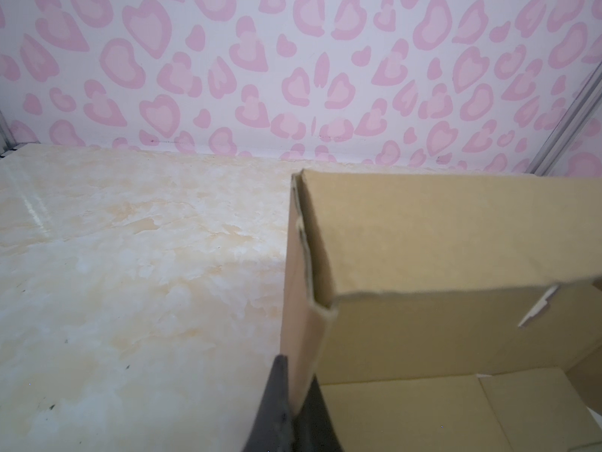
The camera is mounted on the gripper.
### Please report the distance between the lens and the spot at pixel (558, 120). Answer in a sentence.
I'd say 24.5 in.

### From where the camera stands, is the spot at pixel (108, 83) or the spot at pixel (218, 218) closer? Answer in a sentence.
The nearer one is the spot at pixel (218, 218).

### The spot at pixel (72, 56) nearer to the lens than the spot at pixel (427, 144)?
Yes.

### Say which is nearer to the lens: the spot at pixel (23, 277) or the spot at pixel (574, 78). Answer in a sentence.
The spot at pixel (23, 277) is in front.

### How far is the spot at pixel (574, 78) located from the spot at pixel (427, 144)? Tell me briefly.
Straight line: 12.5 in.

